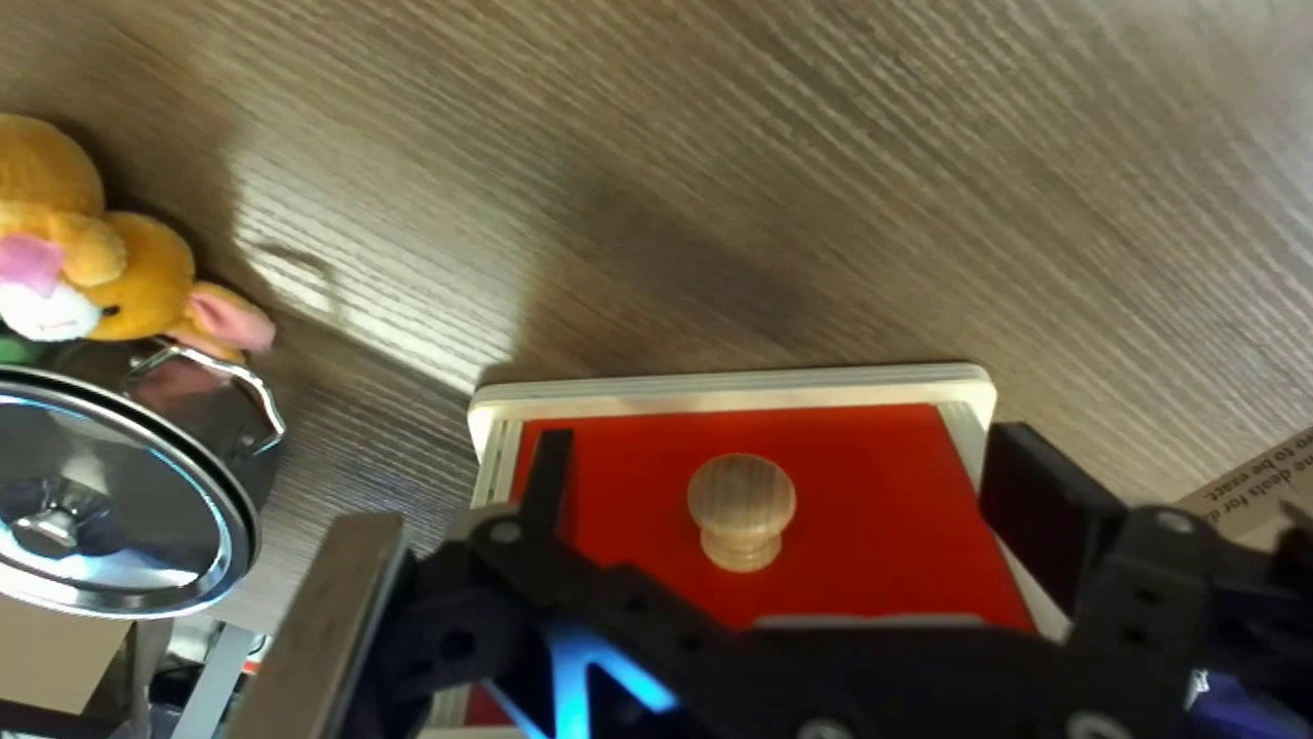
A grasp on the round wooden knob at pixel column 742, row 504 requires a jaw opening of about 2 centimeters.
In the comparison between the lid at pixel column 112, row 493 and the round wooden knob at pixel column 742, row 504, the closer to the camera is the round wooden knob.
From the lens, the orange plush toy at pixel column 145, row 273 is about 17 centimeters away.
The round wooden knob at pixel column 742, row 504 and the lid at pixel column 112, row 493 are 17 centimeters apart.
